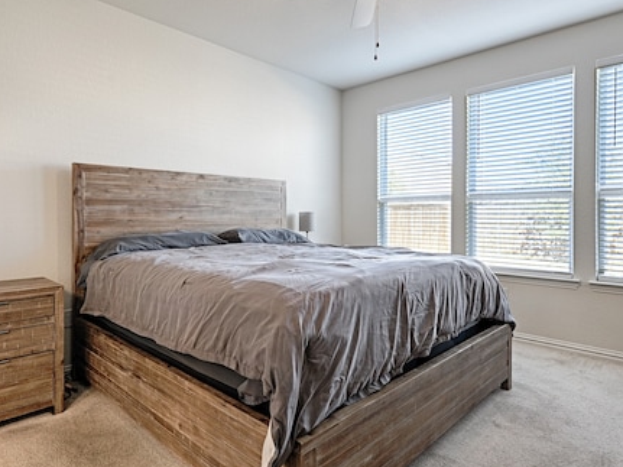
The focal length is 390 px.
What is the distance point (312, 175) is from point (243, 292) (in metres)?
3.47

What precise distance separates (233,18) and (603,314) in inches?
153

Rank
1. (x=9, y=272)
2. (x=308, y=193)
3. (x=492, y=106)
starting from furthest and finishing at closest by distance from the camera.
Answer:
(x=308, y=193), (x=492, y=106), (x=9, y=272)

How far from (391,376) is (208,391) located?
75cm

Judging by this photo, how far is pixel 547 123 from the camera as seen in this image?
358 centimetres

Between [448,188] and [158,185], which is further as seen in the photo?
[448,188]

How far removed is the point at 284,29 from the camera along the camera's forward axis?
11.3ft

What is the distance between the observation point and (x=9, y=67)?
257cm

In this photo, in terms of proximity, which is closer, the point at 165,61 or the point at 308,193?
the point at 165,61

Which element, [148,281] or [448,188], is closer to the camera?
[148,281]

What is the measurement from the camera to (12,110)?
2.58 m

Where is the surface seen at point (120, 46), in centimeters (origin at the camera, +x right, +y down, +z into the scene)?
(-150, -146, 310)

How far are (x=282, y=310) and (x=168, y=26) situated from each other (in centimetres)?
310

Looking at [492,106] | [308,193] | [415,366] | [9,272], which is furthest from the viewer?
[308,193]

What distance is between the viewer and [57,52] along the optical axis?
278 centimetres

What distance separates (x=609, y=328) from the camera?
3.23 metres

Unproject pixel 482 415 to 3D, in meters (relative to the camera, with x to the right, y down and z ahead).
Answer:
(0.98, 1.05, 2.26)

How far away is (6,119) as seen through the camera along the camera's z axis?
8.37 ft

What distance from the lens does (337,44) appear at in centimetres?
373

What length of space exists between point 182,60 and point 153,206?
4.44 ft

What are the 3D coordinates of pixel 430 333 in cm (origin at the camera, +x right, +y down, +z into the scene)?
(54, 46, 181)

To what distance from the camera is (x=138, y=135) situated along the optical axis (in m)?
3.21

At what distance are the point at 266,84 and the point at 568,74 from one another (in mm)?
2813
